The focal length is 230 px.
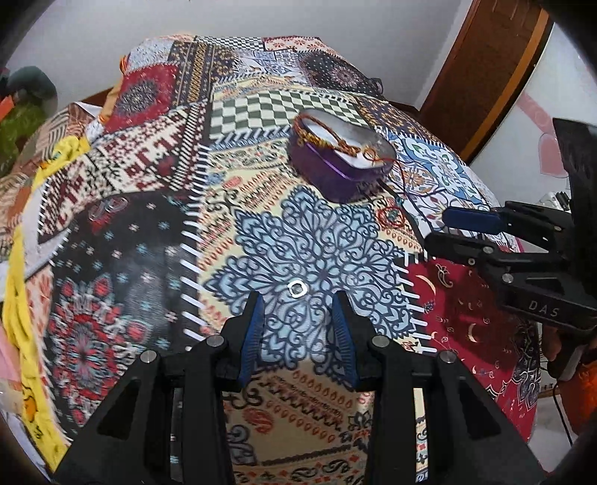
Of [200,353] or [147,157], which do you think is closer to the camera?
[200,353]

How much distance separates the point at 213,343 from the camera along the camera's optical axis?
0.074 metres

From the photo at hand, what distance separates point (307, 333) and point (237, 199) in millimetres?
103

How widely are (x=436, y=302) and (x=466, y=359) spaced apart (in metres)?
0.049

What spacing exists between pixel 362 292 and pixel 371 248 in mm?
34

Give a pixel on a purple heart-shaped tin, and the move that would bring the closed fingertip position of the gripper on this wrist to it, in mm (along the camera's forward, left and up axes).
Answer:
(335, 175), offset (26, -26, 81)

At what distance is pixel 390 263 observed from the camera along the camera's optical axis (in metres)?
0.150

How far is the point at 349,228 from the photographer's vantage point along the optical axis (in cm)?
15.8

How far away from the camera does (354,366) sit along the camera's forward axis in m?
0.068

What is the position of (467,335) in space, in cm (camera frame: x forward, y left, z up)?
(12.0, -12.0, -6.7)

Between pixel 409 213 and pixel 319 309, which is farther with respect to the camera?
pixel 409 213

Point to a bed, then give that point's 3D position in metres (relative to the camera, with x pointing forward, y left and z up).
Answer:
(149, 223), at (0.128, 0.099, 0.011)

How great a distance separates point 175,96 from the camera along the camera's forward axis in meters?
0.375

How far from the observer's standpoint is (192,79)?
0.399 meters

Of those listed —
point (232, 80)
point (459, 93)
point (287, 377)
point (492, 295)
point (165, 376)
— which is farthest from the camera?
point (459, 93)

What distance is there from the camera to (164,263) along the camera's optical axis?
4.66 inches

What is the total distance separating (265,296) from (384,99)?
695mm

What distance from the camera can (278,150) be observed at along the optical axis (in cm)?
20.2

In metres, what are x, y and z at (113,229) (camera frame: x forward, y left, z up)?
(0.118, 0.126, 0.008)
